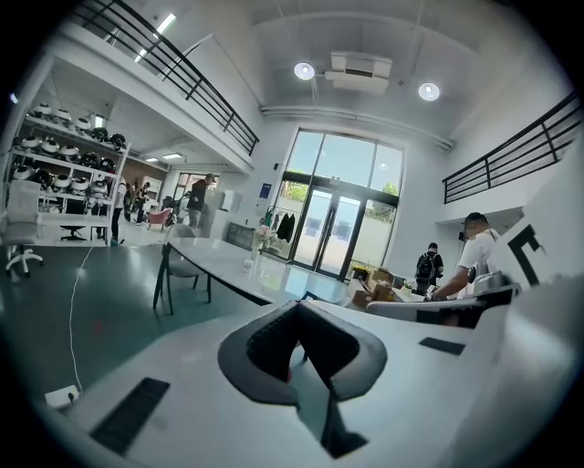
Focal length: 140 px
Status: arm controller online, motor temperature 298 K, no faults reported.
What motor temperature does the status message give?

298 K

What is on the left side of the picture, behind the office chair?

Shelves holding black and white equipment

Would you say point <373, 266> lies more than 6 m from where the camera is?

no

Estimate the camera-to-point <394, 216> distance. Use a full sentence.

Seen from the camera, point <394, 216> lies at a depth of 3.30 m.

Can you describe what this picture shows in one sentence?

A fisheye view of a bright, high-ceilinged workspace with tables, shelves of equipment, tall glass doors and a few people around the room.

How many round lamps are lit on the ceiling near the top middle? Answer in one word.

Two

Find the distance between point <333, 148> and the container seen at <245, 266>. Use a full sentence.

Taking depth into account, point <333, 148> and the container seen at <245, 266> are 4.36 m apart.

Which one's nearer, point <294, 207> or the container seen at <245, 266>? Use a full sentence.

Of the container seen at <245, 266> and point <294, 207>, the one nearer the lens is the container seen at <245, 266>.

